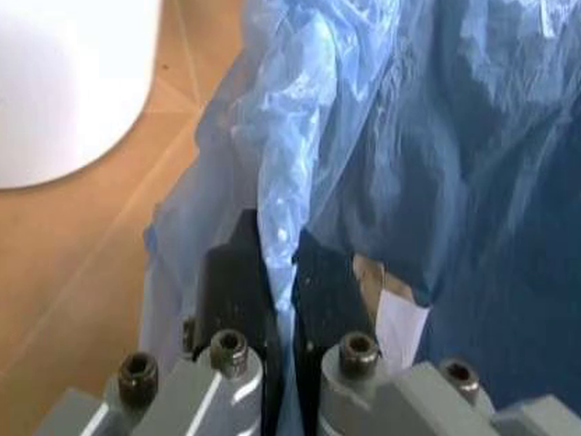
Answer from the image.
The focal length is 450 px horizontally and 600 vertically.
<question>How far away does the spot at (380, 144) sit from the point where this was shot in millimeters?</question>
<answer>215</answer>
<question>Give me the range from the camera to the spot at (46, 139). (in millimeters)</question>
<answer>396</answer>
<question>Between the spot at (46, 139) and the spot at (210, 292), how far is it in millimeters?</question>
<answer>364</answer>
<question>What's the distance between the spot at (380, 144) and the spot at (555, 320) in millimeters?</question>
<answer>118</answer>
<question>What's the distance to the spot at (210, 292) from the camera position in millimeters?</question>
<answer>104</answer>
<question>How far is the spot at (490, 200) from where the picture was taken in millimeters?</question>
<answer>237</answer>
<question>Is the spot at (555, 320) farther from the camera than the spot at (138, 23)?</question>
<answer>No</answer>
